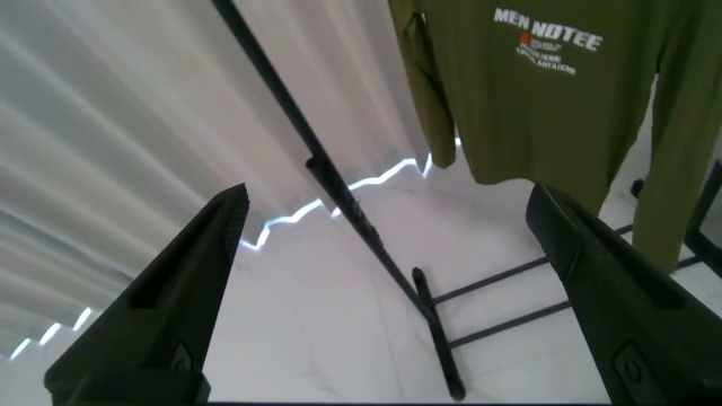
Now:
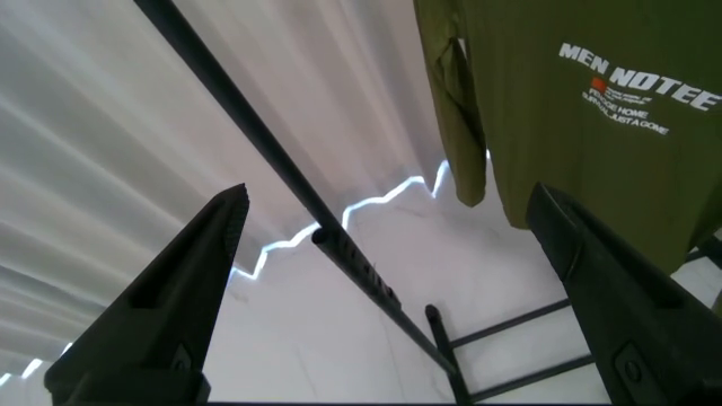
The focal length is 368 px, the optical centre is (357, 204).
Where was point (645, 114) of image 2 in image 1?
[559, 58]
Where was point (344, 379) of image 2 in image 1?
[338, 333]
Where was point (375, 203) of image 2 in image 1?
[371, 184]
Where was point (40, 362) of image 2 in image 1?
[58, 327]
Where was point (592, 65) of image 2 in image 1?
[519, 24]
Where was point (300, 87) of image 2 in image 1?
[303, 69]
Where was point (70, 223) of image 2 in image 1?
[96, 189]
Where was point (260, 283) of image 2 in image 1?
[263, 253]
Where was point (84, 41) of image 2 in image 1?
[118, 22]
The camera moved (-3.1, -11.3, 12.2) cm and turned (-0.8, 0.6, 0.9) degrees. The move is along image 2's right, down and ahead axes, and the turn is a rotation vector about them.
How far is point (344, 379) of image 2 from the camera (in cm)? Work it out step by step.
In image 1: (338, 333)
Lens distortion: small
Without the rotation = (338, 333) rotated by (0.8, -0.6, -0.9) degrees = (336, 328)
Disparity in y = 328 - 379 = -51 px
Pixels from centre = 328 - 204 = 124 px
Depth = (focal length * move down - pixels from centre * move ahead) / disparity = (368 * (-11.3) - 124 * 12.2) / (-51) = (-4158.4 - 1512.8) / (-51) = -5671.2 / (-51) = 111.2 cm
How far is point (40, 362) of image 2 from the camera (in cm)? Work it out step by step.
In image 1: (58, 327)
Lens distortion: small
Without the rotation = (58, 327) rotated by (0.8, -0.6, -0.9) degrees = (55, 327)
Disparity in y = 327 - 362 = -35 px
Pixels from centre = 327 - 204 = 123 px
Depth = (focal length * move down - pixels from centre * move ahead) / disparity = (368 * (-11.3) - 123 * 12.2) / (-35) = (-4158.4 - 1500.6) / (-35) = -5659 / (-35) = 161.7 cm
